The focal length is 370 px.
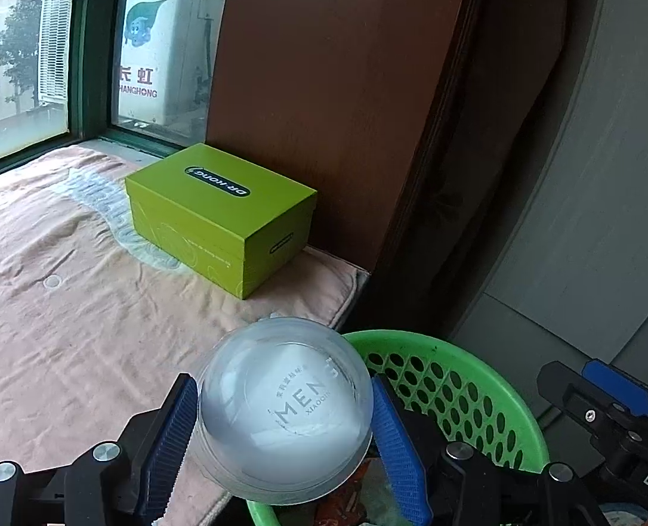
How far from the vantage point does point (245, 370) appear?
0.406 ft

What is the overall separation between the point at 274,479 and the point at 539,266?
66.4cm

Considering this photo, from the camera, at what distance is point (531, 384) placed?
0.732 m

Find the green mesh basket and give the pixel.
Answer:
(478, 390)

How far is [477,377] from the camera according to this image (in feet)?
1.115

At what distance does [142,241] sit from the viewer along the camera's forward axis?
1.485ft

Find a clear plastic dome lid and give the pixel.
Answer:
[275, 438]

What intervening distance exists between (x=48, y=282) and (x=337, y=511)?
0.429 metres

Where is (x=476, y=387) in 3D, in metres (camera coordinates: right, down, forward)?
(0.160, 0.124, 0.341)

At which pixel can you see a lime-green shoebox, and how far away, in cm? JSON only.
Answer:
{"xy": [221, 217], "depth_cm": 37.1}

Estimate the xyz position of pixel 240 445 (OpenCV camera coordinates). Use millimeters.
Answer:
(-26, 60, 108)

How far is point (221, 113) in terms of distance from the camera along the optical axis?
481 mm

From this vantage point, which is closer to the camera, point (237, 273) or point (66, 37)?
point (237, 273)

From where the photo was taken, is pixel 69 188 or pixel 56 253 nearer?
pixel 56 253

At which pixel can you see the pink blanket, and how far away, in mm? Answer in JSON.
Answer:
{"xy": [0, 313], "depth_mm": 288}

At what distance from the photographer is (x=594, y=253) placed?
54.8cm

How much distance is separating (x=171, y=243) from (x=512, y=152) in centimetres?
68.0

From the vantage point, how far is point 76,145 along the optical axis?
68.8cm

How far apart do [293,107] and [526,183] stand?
1.466 feet

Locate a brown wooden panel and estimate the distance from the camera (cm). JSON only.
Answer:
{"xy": [341, 62], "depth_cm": 39.0}

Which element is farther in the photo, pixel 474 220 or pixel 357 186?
pixel 474 220

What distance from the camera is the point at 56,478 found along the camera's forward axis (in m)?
0.056
